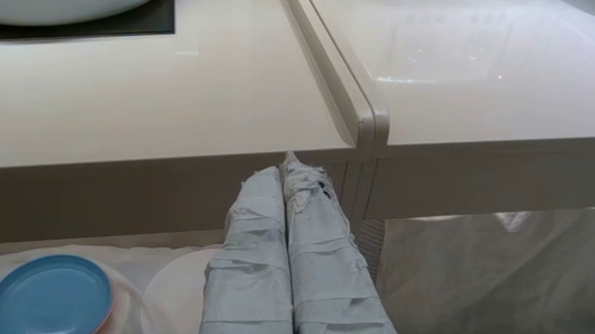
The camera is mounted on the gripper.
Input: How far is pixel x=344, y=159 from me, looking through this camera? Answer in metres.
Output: approximately 0.465 m
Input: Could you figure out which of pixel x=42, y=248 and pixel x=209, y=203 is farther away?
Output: pixel x=42, y=248
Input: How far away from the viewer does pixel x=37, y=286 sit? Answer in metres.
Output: approximately 0.777 m
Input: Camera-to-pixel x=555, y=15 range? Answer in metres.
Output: approximately 0.777 m
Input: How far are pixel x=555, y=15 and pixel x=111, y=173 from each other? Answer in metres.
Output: approximately 0.684 m
